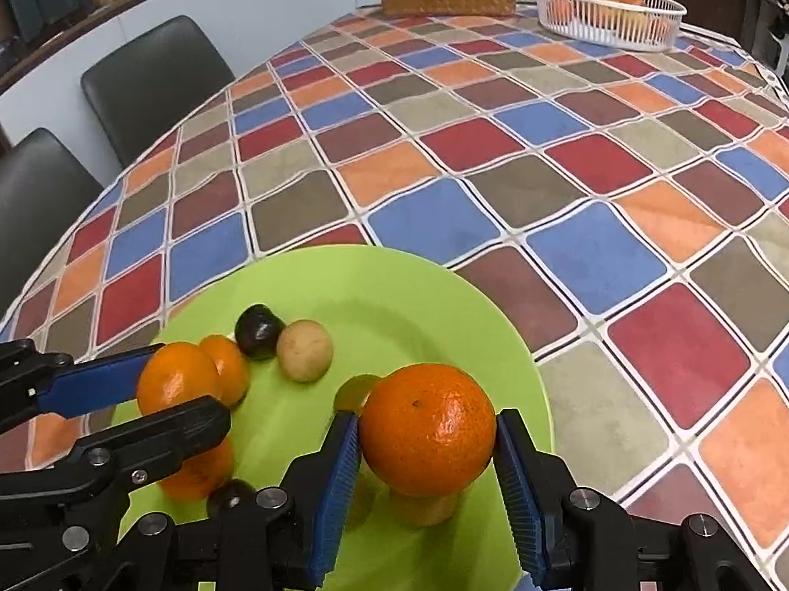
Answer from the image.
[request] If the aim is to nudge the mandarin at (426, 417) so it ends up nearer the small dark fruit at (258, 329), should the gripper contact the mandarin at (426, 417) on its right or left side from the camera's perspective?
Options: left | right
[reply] right
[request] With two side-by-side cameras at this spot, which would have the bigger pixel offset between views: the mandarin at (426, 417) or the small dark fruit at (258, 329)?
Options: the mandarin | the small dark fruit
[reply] the mandarin
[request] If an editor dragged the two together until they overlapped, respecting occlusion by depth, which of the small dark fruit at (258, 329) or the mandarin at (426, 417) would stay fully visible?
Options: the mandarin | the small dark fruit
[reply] the mandarin
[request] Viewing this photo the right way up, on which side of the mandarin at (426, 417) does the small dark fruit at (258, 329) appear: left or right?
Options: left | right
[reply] left
